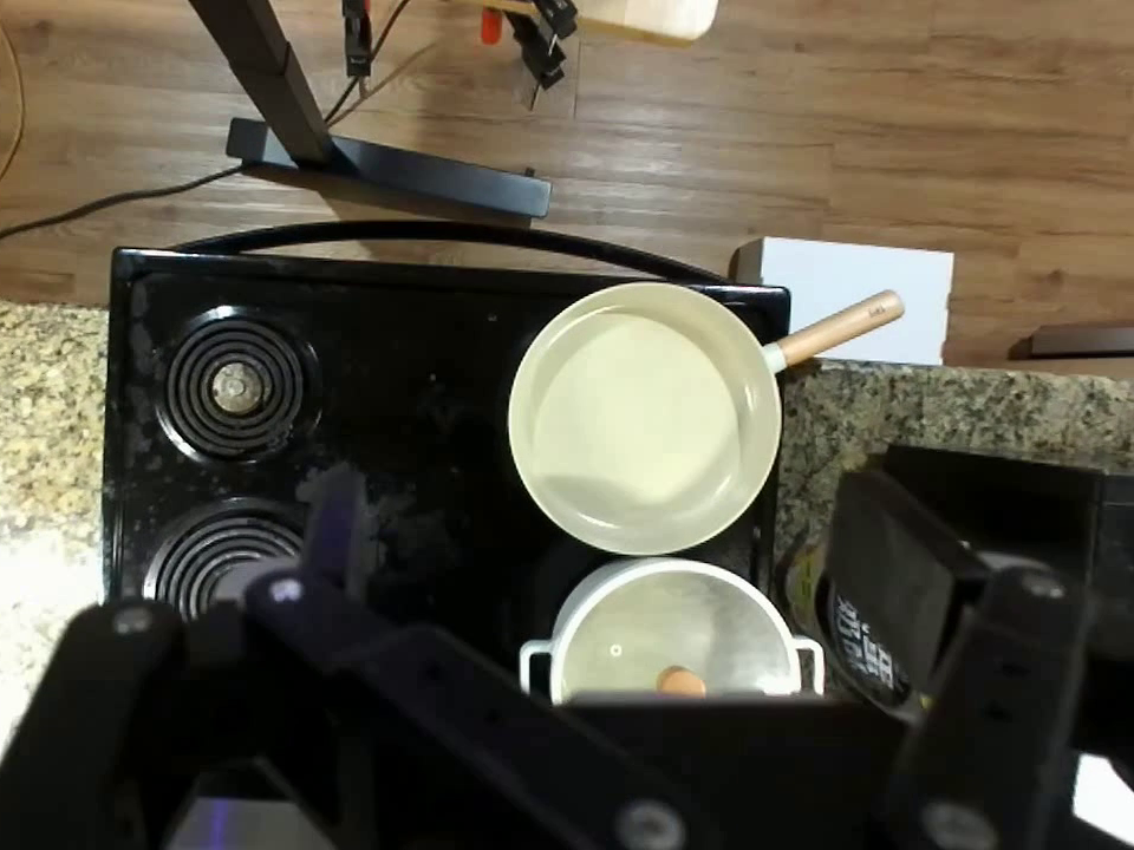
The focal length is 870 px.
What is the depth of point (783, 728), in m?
0.094
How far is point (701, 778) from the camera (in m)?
0.086
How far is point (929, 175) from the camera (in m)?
1.855
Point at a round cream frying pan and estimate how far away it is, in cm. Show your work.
Location: (642, 413)
Opposite edges: (696, 545), (707, 295)
Span in the image = sqrt((707 - 696)^2 + (545 - 295)^2) = 250 px
Real span ≈ 26.7 cm
Depth = focal length * real span / span in the image = 870 * 26.7 / 250 = 92.9 cm
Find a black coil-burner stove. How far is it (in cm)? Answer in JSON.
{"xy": [412, 342], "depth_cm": 96.5}
